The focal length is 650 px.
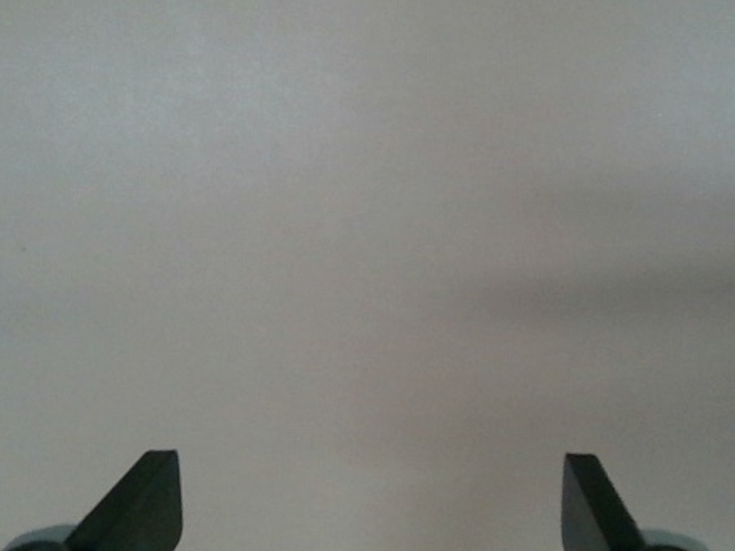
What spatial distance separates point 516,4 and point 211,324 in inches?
15.81

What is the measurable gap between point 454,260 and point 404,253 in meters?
0.05

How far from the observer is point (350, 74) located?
1.864 feet

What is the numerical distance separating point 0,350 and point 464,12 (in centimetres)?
53.6

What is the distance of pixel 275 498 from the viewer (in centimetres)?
65.9

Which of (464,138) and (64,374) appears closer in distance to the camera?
(464,138)

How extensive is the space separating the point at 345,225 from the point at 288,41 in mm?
170

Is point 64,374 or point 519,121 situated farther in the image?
point 64,374

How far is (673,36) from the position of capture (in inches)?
21.39

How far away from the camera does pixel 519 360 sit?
24.14 inches

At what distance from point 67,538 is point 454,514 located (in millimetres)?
580

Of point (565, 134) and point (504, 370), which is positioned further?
point (504, 370)

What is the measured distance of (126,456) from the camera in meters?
0.66

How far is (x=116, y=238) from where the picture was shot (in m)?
0.61

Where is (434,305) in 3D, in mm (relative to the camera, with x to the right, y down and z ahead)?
(63, 28, 607)

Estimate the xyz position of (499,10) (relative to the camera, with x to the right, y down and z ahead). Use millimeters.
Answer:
(115, -231, 549)

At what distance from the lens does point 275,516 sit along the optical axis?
664mm

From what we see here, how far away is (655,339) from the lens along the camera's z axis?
0.60 meters

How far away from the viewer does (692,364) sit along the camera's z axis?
0.60m

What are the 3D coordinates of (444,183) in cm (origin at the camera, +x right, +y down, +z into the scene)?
(7.0, -8.4, 58.2)

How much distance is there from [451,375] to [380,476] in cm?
12.4
